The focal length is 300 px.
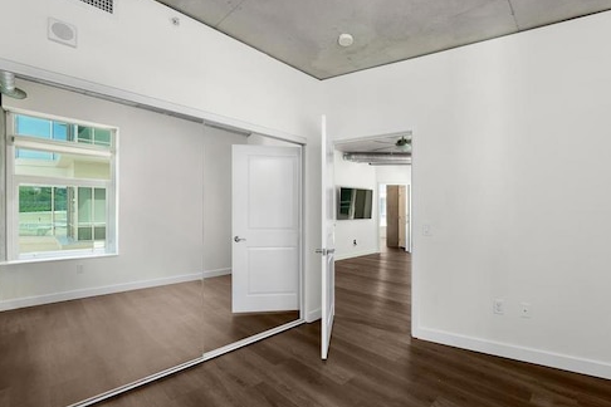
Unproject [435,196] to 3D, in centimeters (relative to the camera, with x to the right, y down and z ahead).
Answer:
(135, -7, 306)

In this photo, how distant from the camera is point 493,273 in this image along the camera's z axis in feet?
9.07

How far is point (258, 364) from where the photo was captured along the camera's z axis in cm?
262

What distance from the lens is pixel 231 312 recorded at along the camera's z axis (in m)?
3.73

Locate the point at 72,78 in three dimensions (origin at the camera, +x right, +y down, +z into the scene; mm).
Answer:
(-1520, -815, 2060)

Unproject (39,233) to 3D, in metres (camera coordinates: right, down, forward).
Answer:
(-1.97, 0.22, 2.32)

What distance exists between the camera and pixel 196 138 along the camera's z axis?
12.0ft

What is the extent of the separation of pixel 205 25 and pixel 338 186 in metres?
5.63

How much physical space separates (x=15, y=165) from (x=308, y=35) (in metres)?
2.53

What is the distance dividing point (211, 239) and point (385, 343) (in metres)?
2.39

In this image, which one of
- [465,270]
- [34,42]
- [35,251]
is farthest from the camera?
[465,270]

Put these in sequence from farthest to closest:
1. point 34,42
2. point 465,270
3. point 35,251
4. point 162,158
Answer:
1. point 162,158
2. point 465,270
3. point 35,251
4. point 34,42

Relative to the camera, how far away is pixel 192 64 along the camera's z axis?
2674 millimetres

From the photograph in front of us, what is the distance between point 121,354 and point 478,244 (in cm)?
344

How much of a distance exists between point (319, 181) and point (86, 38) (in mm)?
2467

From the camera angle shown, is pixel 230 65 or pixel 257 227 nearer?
pixel 230 65

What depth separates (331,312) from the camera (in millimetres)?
3185

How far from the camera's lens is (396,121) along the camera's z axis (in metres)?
3.30

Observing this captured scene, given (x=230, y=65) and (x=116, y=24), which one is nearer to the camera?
(x=116, y=24)

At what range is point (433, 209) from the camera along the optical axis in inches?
121

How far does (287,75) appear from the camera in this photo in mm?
3504

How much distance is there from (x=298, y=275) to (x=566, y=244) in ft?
8.78

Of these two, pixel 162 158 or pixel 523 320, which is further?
pixel 162 158
